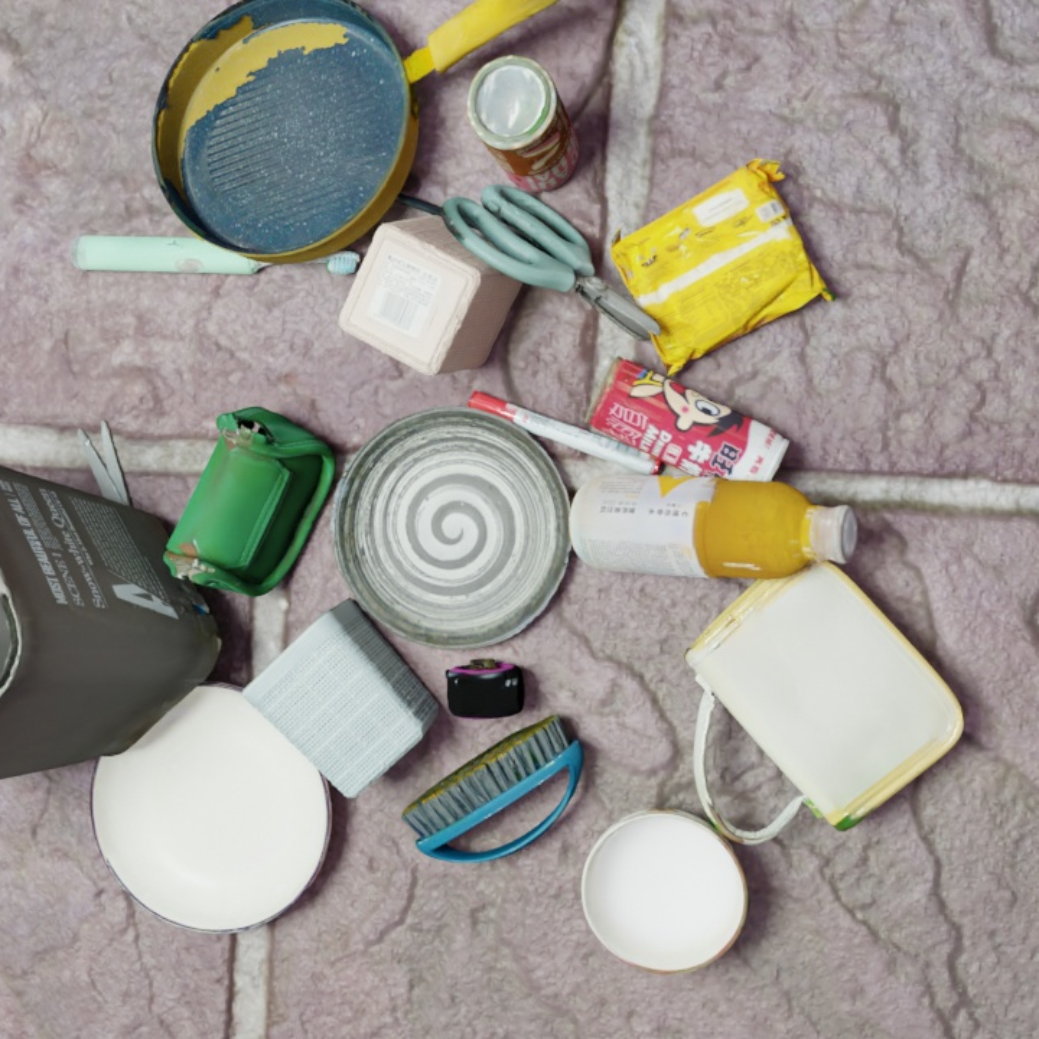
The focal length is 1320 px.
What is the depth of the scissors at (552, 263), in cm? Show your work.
Edge pixels: (445, 201), (660, 330)
True span across the view ≈ 16.9 cm
Span in the image = sqrt((660 - 445)^2 + (330 - 201)^2) = 251 px
Depth = focal length * true span / span in the image = 1320 * 16.9 / 251 = 88.9 cm
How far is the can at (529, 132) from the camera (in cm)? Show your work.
Edge pixels: (495, 58), (552, 190)
True span across the view ≈ 9.5 cm
Span in the image = sqrt((552 - 495)^2 + (190 - 58)^2) = 144 px
Depth = focal length * true span / span in the image = 1320 * 9.5 / 144 = 87.1 cm
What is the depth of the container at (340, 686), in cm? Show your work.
Edge pixels: (291, 643), (402, 758)
True span across the view ≈ 11.6 cm
Span in the image = sqrt((402 - 291)^2 + (758 - 643)^2) = 160 px
Depth = focal length * true span / span in the image = 1320 * 11.6 / 160 = 95.7 cm
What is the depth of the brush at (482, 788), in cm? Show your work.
Edge pixels: (420, 850), (582, 748)
True span across the view ≈ 13.9 cm
Span in the image = sqrt((582 - 420)^2 + (850 - 748)^2) = 191 px
Depth = focal length * true span / span in the image = 1320 * 13.9 / 191 = 96.1 cm
